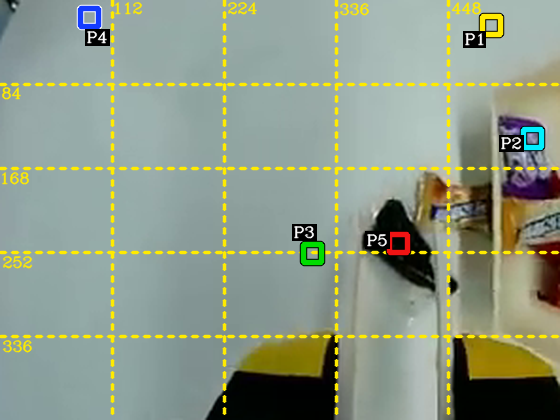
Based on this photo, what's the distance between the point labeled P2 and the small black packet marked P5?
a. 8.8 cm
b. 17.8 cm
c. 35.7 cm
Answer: a
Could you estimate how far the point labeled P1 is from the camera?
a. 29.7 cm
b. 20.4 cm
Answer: b
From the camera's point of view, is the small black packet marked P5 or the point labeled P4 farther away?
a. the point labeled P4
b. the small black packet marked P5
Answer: a
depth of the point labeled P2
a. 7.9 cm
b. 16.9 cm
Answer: b
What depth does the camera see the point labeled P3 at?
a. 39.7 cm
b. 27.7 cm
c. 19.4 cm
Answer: c
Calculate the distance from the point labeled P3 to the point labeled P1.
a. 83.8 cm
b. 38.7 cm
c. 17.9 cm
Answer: c
